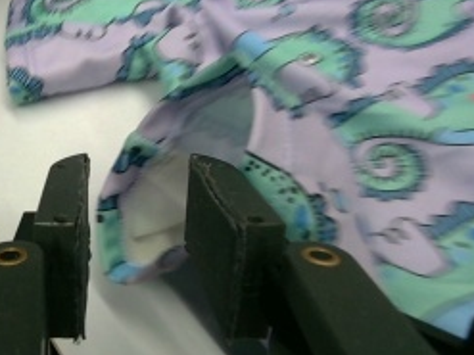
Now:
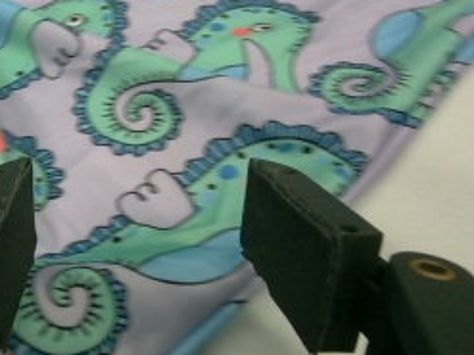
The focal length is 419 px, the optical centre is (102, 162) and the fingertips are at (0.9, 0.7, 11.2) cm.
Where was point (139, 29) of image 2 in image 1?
[374, 78]
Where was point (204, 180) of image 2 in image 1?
[453, 237]
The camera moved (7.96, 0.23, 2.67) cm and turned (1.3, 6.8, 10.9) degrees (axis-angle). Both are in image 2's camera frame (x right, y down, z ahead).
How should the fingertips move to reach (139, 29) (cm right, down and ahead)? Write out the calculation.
Same point in image 1: (374, 78)
Lens distortion: small
Corrected for the turn = (374, 78) rotated by (-1.3, -6.8, -10.9) degrees = (289, 51)
Shift in x = 289 - 139 = 150 px
Pixels from centre = 289 - 102 = 187 px
Depth = (focal length · move right - pixels from centre · move ahead) / shift = (419 · 7.96 - 187 · 2.67) / 150 = (3335.24 - 499.29) / 150 = 2835.95 / 150 = 18.9 cm
Right of the camera = (x - centre x) · depth / focal length = (139 - 102) · 18.9 / 419 = 1.7 cm
Down from the camera = (y - centre y) · depth / focal length = (29 - 162) · 18.9 / 419 = -6.0 cm
Offset = (right, down, depth) - fingertips = (1.7, -6.0, 18.9) - (0.9, 0.7, 11.2) = (0.8, -6.7, 7.7) cm
Between the fingers? no
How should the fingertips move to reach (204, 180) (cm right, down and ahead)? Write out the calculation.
Same point in image 1: (453, 237)
Lens distortion: small
Corrected for the turn = (453, 237) rotated by (-1.3, -6.8, -10.9) degrees = (384, 182)
Shift in x = 384 - 204 = 180 px
Pixels from centre = 384 - 102 = 282 px
Depth = (focal length · move right - pixels from centre · move ahead) / shift = (419 · 7.96 - 282 · 2.67) / 180 = (3335.24 - 752.94) / 180 = 2582.3 / 180 = 14.3 cm
Right of the camera = (x - centre x) · depth / focal length = (204 - 102) · 14.3 / 419 = 3.5 cm
Down from the camera = (y - centre y) · depth / focal length = (180 - 162) · 14.3 / 419 = 0.6 cm
Offset = (right, down, depth) - fingertips = (3.5, 0.6, 14.3) - (0.9, 0.7, 11.2) = (2.6, -0.1, 3.1) cm
Between the fingers? no
